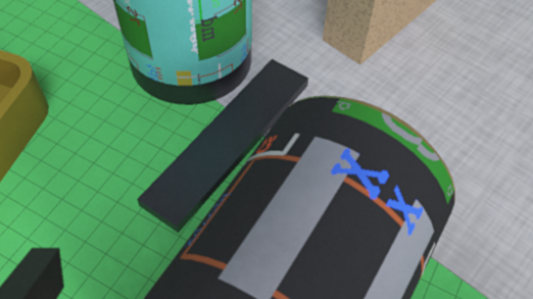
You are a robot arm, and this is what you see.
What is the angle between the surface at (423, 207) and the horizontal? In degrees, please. 48 degrees
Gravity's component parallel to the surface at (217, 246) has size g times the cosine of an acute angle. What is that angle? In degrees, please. 59 degrees
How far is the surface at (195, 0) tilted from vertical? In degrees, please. 0 degrees
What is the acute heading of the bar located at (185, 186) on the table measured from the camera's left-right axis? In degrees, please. 55 degrees
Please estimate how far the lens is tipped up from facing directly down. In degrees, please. 35 degrees
